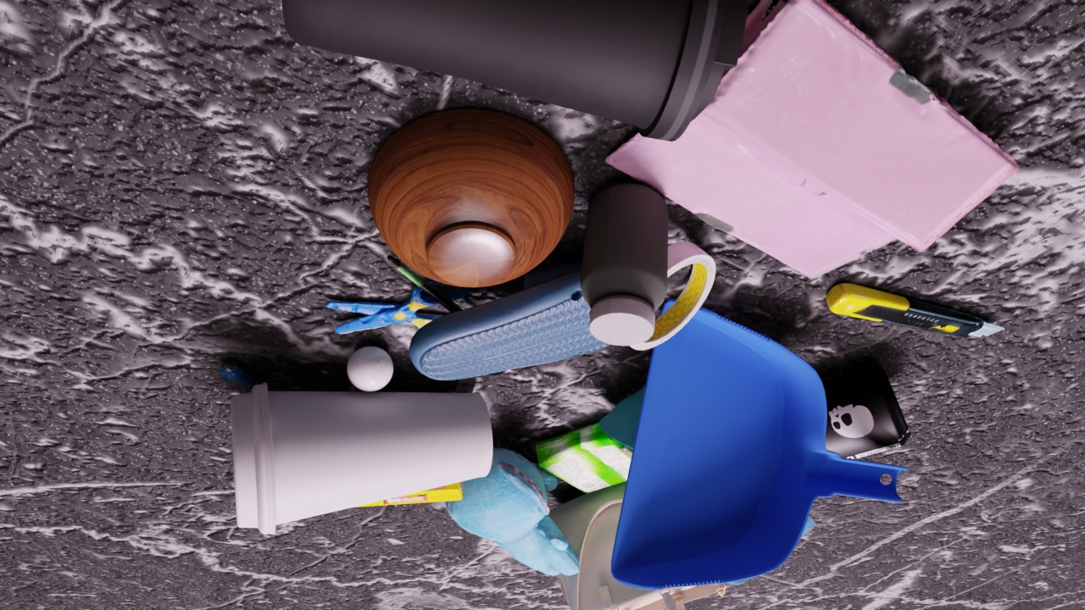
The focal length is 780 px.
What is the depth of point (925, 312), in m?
0.68
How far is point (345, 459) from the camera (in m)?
0.65
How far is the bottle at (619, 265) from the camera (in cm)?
54.4
